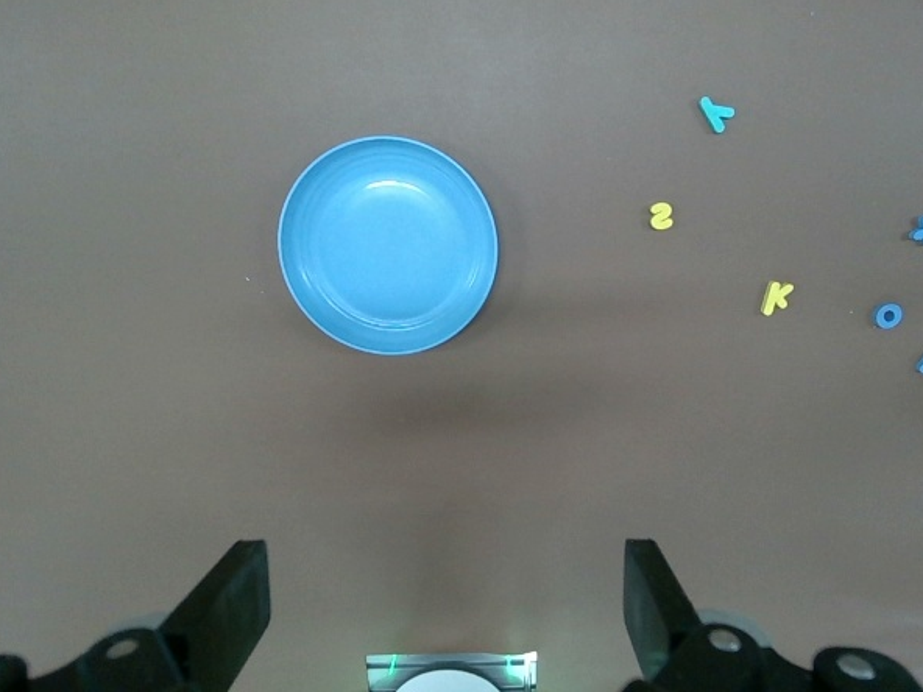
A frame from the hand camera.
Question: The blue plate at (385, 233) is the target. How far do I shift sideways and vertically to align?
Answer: You'd go 83 mm left and 112 mm up.

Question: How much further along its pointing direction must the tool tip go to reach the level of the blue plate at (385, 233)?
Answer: Roughly 405 mm.

